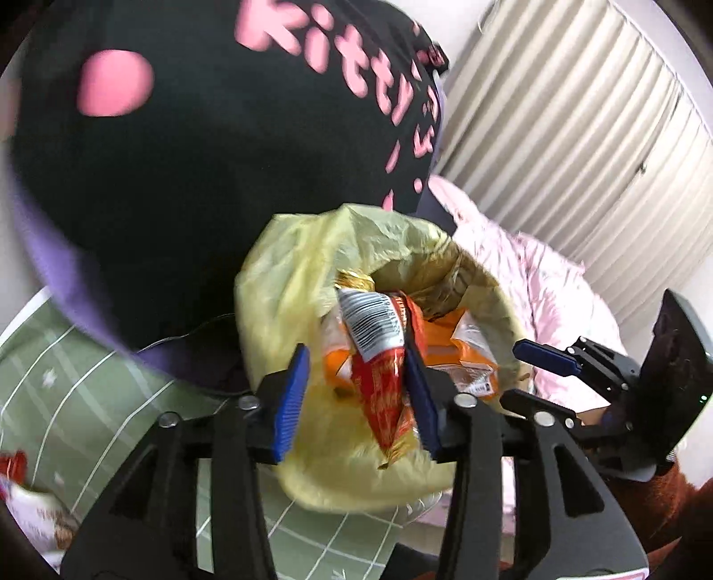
### Width of the barcode @ x=370, y=316 please. (Unit: metres)
About 0.023 m.

### What is the distance between the barcode @ x=370, y=316 and the yellow bag @ x=285, y=292, measured point to point, in metres?
That's roughly 0.064 m.

### Need the closer of the barcode @ x=370, y=316 and the yellow bag @ x=285, y=292 to the camera.
Going with the barcode.

